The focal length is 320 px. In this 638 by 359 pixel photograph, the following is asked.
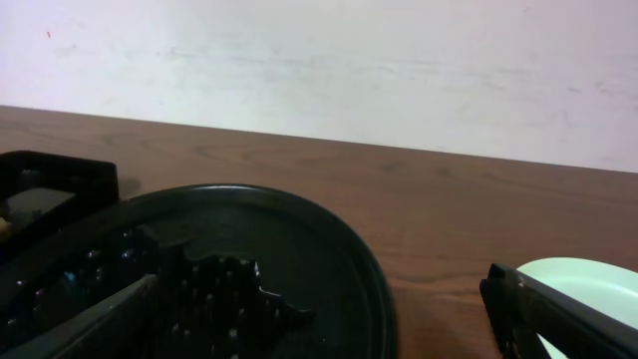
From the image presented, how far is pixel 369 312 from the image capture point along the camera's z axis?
0.280m

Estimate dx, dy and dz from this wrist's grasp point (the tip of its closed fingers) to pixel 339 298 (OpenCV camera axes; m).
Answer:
(0.022, 0.075, 0.201)

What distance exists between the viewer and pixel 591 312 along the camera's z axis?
0.065 meters

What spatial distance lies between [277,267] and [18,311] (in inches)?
8.69

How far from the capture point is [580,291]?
29.8cm

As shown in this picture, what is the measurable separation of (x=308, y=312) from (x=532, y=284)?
0.232 m

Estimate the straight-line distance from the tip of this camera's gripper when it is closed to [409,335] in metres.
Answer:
0.216

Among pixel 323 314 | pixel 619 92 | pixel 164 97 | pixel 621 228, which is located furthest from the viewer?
pixel 164 97

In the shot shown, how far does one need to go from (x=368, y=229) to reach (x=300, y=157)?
0.701 ft

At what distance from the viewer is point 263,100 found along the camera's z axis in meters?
0.613

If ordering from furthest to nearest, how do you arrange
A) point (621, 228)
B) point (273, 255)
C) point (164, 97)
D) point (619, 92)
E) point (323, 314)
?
point (164, 97) > point (619, 92) > point (621, 228) > point (273, 255) > point (323, 314)

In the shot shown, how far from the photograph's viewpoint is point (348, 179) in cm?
49.6

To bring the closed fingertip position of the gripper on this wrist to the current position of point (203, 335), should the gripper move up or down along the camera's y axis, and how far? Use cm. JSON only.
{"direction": "down", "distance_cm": 9.2}

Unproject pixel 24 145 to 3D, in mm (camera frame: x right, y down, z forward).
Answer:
(-516, -59, 566)

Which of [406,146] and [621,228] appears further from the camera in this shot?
[406,146]

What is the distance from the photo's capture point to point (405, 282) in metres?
0.321

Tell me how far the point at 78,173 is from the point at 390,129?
0.490 metres

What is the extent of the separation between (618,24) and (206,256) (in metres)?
0.628

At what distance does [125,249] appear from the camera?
34.0cm

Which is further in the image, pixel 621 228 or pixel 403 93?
pixel 403 93

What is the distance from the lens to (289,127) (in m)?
0.630

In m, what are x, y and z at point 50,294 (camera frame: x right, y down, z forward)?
(-0.239, 0.105, 0.288)

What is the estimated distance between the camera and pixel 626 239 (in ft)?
1.280

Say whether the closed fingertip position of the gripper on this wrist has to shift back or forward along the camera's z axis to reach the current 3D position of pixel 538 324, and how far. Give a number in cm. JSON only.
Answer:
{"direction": "back", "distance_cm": 2.2}

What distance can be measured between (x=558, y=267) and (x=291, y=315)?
0.257 m

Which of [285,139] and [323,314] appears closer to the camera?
[323,314]

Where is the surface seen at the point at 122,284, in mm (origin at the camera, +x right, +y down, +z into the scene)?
(-182, 100, 301)
